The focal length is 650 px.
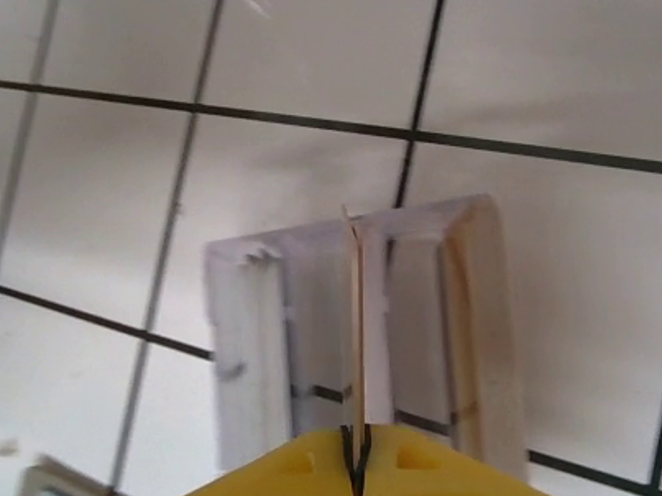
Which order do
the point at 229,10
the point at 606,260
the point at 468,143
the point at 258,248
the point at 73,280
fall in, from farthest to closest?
the point at 73,280 → the point at 229,10 → the point at 258,248 → the point at 468,143 → the point at 606,260

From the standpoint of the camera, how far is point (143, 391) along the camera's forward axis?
27.8 centimetres

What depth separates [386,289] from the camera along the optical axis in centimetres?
23.3

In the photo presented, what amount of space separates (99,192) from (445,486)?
25.9 cm

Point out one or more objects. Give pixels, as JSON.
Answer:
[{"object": "clear plastic rack", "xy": [468, 321]}]

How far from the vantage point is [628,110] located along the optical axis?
0.684 feet

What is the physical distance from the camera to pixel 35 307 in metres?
0.31

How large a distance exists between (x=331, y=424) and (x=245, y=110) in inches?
5.12

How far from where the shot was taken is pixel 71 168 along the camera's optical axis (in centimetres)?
30.6

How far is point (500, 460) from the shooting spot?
21.7 cm

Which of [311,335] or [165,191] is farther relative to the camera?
[165,191]

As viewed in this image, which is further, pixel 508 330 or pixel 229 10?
pixel 229 10

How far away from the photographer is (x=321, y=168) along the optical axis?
0.25m

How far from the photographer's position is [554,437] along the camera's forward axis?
8.27 inches

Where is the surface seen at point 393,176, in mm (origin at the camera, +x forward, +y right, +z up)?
(240, 23, 27)

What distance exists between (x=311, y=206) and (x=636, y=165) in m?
0.12

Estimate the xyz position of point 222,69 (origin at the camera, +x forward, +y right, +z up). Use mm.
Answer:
(276, -46, 76)
